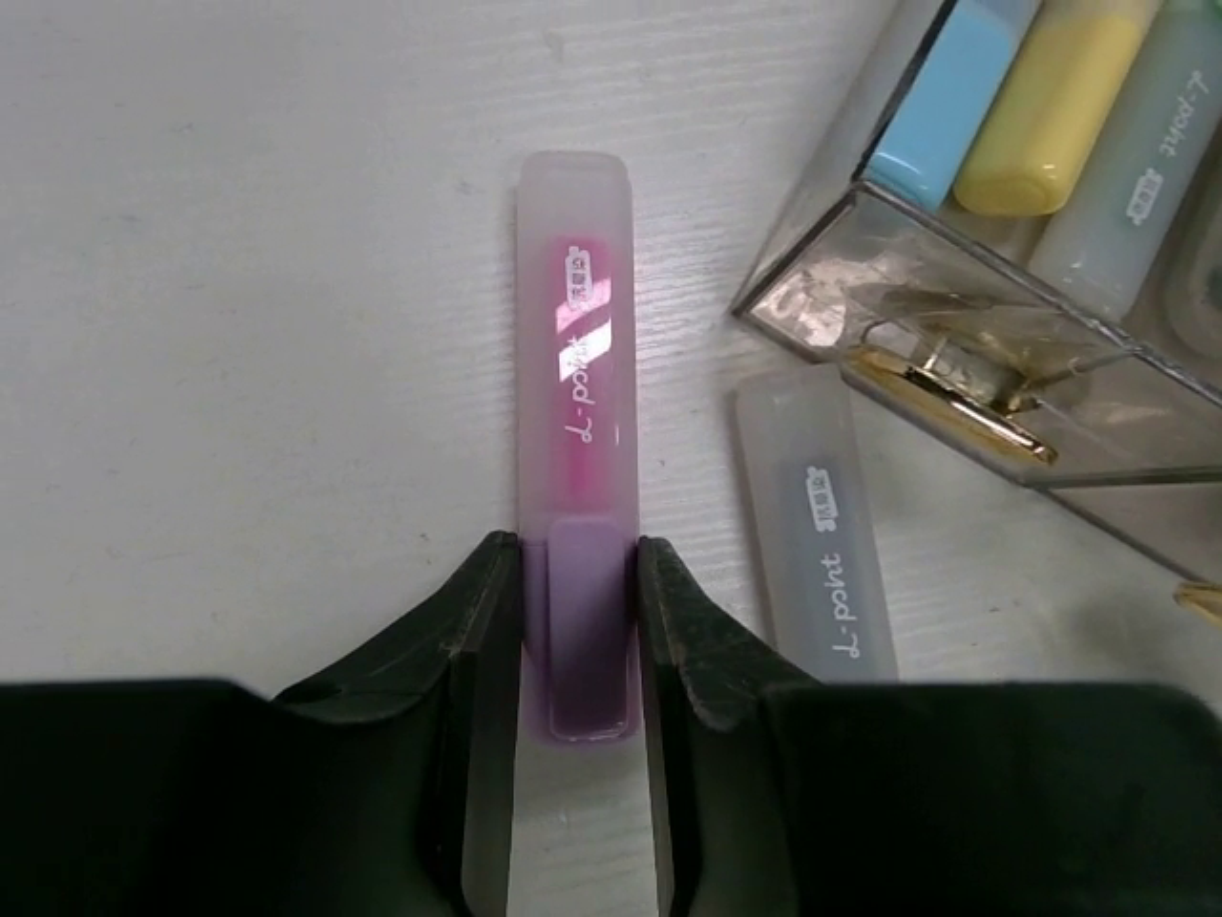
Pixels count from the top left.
If the picture were gradually cropped from its right side, which of the pink highlighter at (579,511) or the blue highlighter at (919,153) would survive longer? Format: JSON
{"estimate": "the pink highlighter"}
Sweeping a sheet leftward across the whole view, which ends up covered last: the blue highlighter at (919,153) or the pink highlighter at (579,511)? Format: JSON
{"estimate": "the pink highlighter"}
If objects were handed over in order from the top of the image to the bottom, which of the blue highlighter at (919,153) or the pink highlighter at (579,511) would be handed over first? Format: JSON
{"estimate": "the blue highlighter"}
